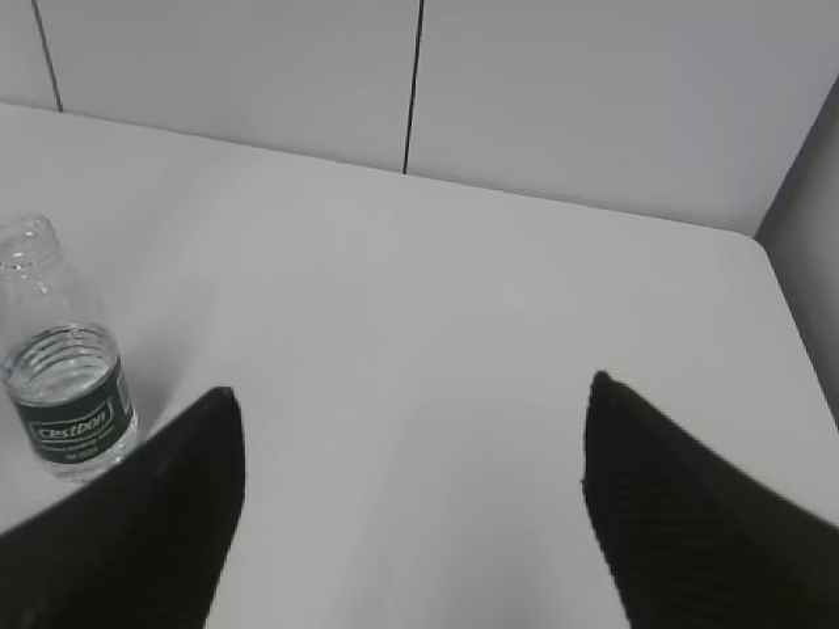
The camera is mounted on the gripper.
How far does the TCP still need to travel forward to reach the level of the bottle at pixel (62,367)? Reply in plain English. Along the gripper's pointing direction, the bottle at pixel (62,367) lies ahead of the fingertips by 20.0cm.
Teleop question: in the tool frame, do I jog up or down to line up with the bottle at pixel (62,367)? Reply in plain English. To aim directly at the bottle at pixel (62,367), the end effector must shift, in its own frame, down.
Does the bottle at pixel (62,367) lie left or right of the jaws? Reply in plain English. Aligning the TCP with the bottle at pixel (62,367) requires a shift to the left.
